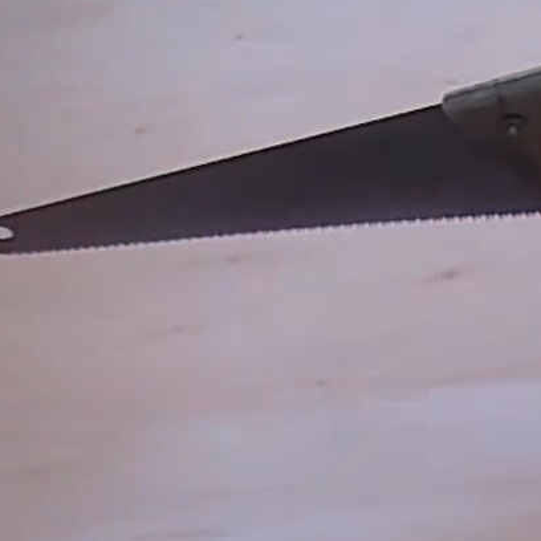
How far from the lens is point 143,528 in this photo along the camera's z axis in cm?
73.5

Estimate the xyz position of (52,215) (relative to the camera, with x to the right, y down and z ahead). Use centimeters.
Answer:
(-14.2, -3.5, 63.4)

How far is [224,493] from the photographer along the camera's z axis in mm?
747

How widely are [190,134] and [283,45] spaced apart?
0.12 m

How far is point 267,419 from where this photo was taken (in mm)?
766

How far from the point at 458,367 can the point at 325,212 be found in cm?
25.9

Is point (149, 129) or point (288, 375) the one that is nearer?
point (288, 375)

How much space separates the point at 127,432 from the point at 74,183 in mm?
231

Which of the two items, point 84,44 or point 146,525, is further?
point 84,44

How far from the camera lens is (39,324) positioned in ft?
2.60

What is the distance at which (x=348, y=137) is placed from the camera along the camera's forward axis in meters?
0.52

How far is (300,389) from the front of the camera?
0.78 meters

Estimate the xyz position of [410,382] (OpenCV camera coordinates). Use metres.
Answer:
(0.116, 0.093, 0.775)

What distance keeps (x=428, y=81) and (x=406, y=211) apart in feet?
1.13

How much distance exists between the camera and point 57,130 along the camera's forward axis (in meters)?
0.85

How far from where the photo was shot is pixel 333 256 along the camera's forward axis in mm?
793

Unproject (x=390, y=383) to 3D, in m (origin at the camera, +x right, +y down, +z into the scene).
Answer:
(0.100, 0.094, 0.776)

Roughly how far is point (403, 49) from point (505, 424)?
360 millimetres

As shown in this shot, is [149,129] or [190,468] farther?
[149,129]

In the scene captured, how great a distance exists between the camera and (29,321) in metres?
0.80

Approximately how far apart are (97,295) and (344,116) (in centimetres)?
27.7
